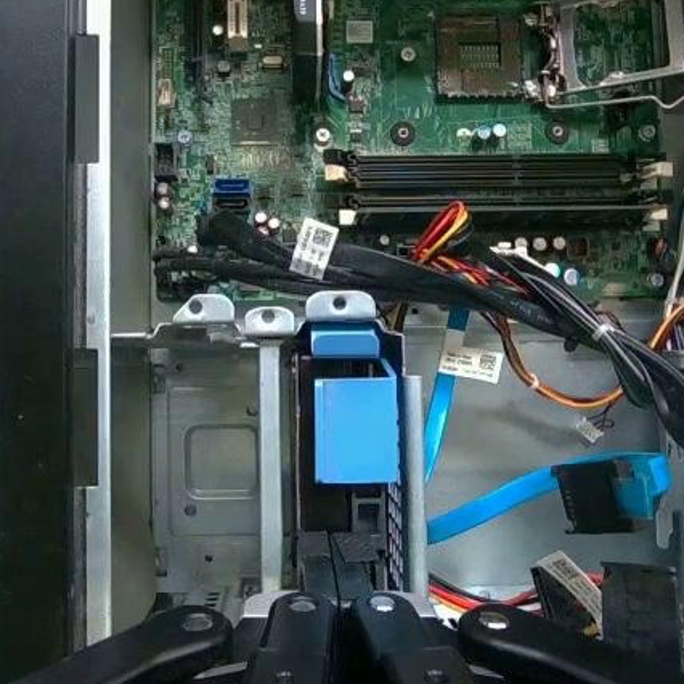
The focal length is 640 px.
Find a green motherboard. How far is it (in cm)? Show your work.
Location: (431, 45)
Endpoints: (156, 111), (655, 111)
Size in the image = 655 - 156 = 499 px
Actual size: about 24.0 cm
Depth = focal length * actual size / size in the image = 640 * 24.0 / 499 = 30.8 cm
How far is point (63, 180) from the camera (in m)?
0.15
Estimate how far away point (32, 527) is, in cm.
14.2
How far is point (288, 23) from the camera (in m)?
0.31
